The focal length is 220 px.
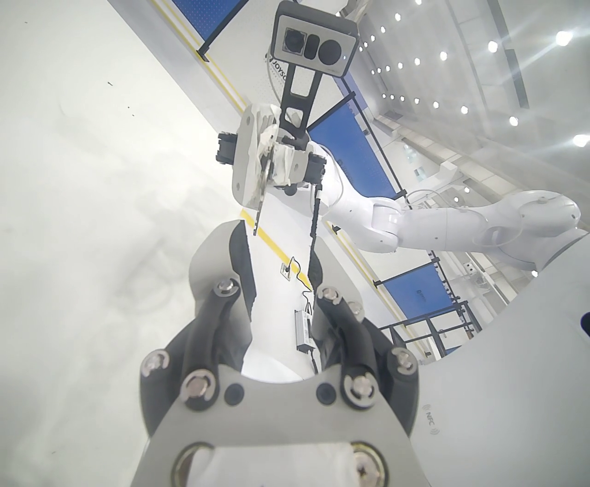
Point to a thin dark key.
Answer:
(257,220)

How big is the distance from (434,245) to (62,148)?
62.2 centimetres

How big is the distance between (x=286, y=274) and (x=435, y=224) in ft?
4.69

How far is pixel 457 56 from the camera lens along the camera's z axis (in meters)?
4.34

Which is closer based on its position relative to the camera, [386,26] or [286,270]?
[286,270]

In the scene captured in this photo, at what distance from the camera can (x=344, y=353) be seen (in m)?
0.07

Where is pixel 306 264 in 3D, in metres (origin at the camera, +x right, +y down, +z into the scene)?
(0.196, 0.208, 2.221)

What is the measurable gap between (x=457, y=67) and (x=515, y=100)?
58.58 inches

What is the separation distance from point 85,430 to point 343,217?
43.3cm

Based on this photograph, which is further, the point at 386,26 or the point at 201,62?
the point at 386,26

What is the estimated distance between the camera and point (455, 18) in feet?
12.67

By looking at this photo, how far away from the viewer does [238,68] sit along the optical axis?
2.45 metres

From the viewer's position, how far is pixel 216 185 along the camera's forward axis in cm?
49.1

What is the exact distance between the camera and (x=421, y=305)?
419.8 centimetres

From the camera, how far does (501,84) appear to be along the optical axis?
389.6cm

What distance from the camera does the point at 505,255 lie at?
395 mm

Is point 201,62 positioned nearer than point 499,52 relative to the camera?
Yes

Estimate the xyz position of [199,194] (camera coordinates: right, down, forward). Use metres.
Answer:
(-0.170, -0.096, 0.429)
